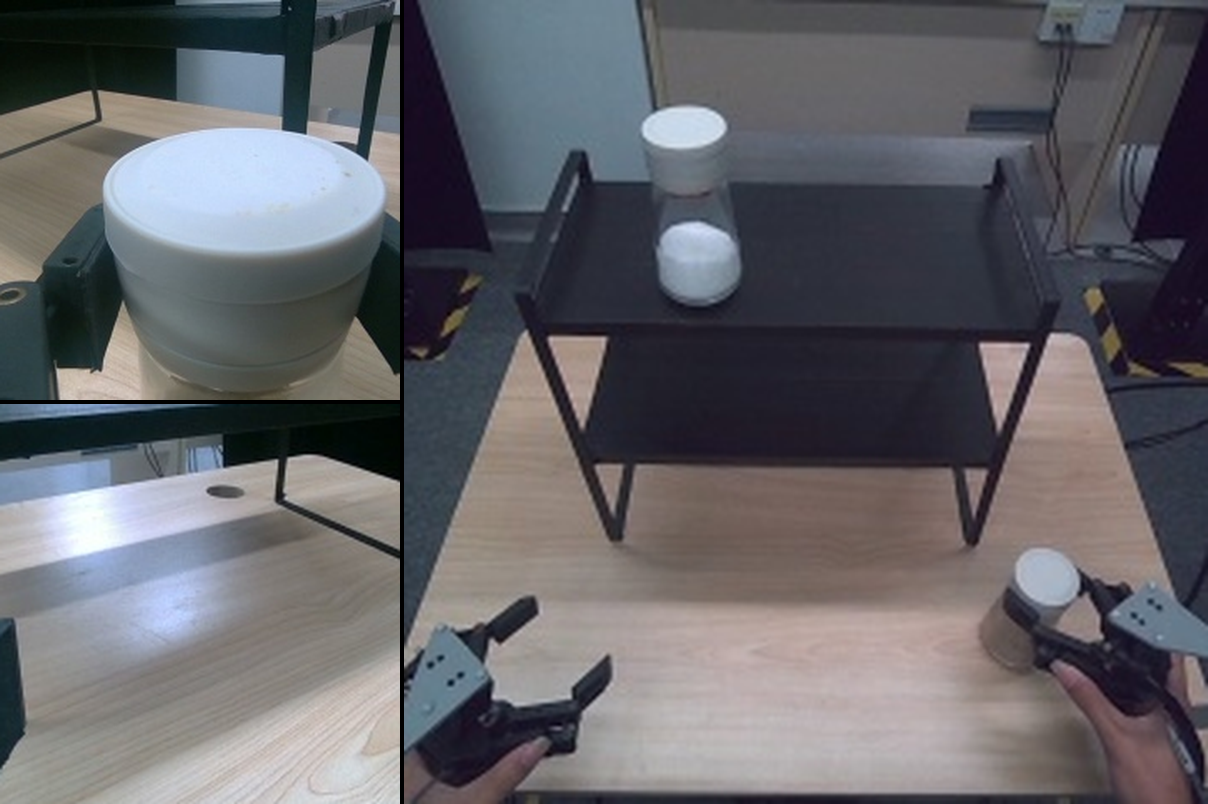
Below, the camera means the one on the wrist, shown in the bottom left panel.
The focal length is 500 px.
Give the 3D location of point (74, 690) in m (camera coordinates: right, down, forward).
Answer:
(-0.075, 0.051, 0.294)

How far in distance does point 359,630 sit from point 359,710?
90mm

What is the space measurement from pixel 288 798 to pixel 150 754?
0.233ft

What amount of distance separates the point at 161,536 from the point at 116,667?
0.214 meters

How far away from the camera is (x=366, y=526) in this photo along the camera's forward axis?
0.551 meters

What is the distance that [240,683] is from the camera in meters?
0.307

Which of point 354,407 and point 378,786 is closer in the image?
point 378,786

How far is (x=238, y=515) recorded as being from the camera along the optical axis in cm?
56.1

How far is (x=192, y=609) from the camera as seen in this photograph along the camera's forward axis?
37.9 centimetres

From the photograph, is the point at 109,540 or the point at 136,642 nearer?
the point at 136,642

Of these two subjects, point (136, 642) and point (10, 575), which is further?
point (10, 575)

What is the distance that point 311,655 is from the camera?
335 mm

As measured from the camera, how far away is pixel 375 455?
1.132 meters

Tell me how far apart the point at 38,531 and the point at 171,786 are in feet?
1.116

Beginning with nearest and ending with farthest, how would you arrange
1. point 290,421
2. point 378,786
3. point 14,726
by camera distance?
point 14,726, point 378,786, point 290,421

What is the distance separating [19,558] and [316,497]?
0.375 m

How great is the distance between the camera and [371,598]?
409 mm

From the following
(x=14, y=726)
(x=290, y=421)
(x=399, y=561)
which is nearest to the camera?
(x=14, y=726)

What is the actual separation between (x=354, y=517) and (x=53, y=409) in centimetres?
42.5

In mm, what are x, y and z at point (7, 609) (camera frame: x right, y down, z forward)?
(-144, 4, 367)

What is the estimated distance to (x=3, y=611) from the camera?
0.365 m

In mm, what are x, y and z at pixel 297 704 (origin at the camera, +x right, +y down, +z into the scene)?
(57, 59, 293)

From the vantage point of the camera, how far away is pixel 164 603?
386 mm
